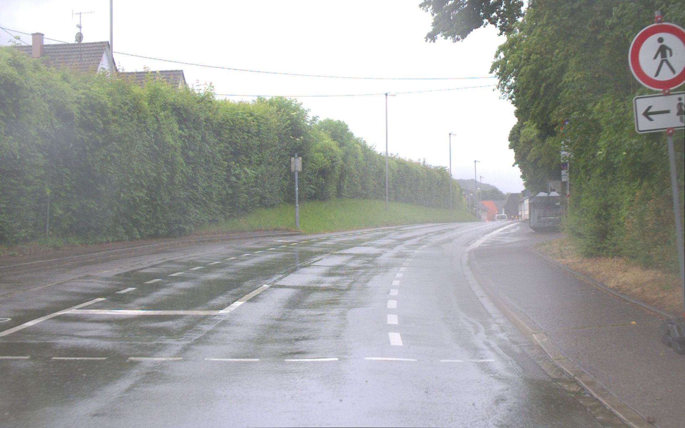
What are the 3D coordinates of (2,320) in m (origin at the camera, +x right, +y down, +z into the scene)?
(-4.04, 1.32, 14.65)

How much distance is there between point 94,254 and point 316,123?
88.5 feet

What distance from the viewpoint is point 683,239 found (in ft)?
51.9

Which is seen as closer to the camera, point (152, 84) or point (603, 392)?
point (603, 392)

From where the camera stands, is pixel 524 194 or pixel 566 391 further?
pixel 524 194

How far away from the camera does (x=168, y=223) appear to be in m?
38.8

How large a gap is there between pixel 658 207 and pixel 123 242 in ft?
64.1

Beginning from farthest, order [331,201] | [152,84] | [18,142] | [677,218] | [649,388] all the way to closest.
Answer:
1. [331,201]
2. [152,84]
3. [18,142]
4. [677,218]
5. [649,388]

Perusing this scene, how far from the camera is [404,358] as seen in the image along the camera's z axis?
36.8ft

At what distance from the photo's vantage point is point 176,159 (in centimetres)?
3843

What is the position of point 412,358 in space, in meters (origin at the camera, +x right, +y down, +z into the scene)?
(0.66, 1.35, 11.17)

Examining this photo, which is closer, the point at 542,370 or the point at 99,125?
the point at 542,370

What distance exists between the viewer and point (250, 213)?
48.1 meters

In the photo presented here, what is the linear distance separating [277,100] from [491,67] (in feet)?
146

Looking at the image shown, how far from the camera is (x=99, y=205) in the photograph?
32068 millimetres

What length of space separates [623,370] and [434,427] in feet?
10.5

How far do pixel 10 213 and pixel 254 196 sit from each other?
2116 centimetres

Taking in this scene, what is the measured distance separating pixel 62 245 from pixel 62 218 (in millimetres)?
854

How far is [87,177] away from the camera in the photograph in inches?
1231

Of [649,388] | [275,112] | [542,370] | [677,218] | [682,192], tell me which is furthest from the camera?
[275,112]

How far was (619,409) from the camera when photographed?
881 cm

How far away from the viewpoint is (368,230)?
2352 inches

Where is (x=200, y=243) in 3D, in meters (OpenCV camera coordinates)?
(-4.50, 1.07, 39.34)
